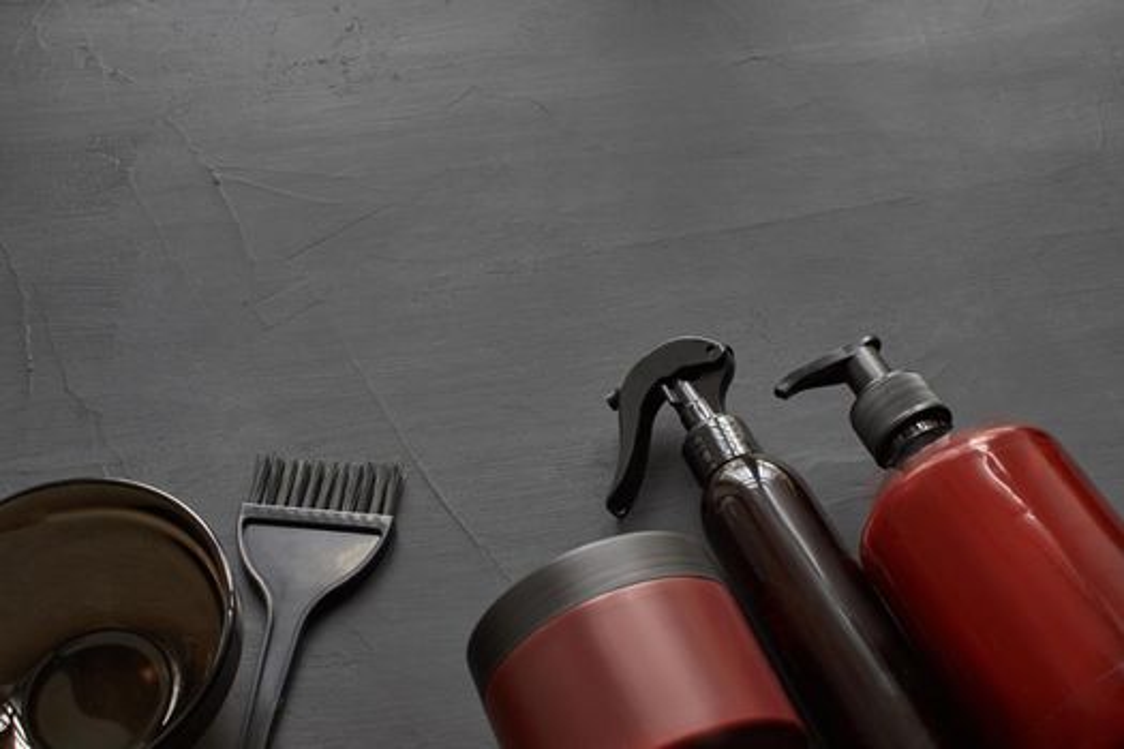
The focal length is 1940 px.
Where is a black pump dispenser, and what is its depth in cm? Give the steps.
Pixel: (876, 399)
Endpoints: (812, 362), (940, 435)
Size in the image = √((940 - 812)² + (435 - 362)²) = 147 px
Real size ≈ 5.0 cm
Depth = focal length · real size / size in the image = 1940 · 5.0 / 147 = 66.0 cm
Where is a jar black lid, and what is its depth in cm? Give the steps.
Pixel: (579, 589)
Endpoints: (469, 640), (690, 538)
Size in the image = √((690 - 469)² + (640 - 538)²) = 243 px
Real size ≈ 7.6 cm
Depth = focal length · real size / size in the image = 1940 · 7.6 / 243 = 60.7 cm
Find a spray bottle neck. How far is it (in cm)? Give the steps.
Pixel: (707, 431)
Endpoints: (671, 381), (728, 461)
Size in the image = √((728 - 671)² + (461 - 381)²) = 98 px
Real size ≈ 3.4 cm
Depth = focal length · real size / size in the image = 1940 · 3.4 / 98 = 67.3 cm
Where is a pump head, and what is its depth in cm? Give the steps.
Pixel: (658, 386)
Endpoints: (606, 506), (709, 339)
Size in the image = √((709 - 606)² + (506 - 339)²) = 196 px
Real size ≈ 7.1 cm
Depth = focal length · real size / size in the image = 1940 · 7.1 / 196 = 70.3 cm
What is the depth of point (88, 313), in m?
0.75
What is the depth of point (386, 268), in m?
0.77
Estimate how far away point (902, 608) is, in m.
0.64
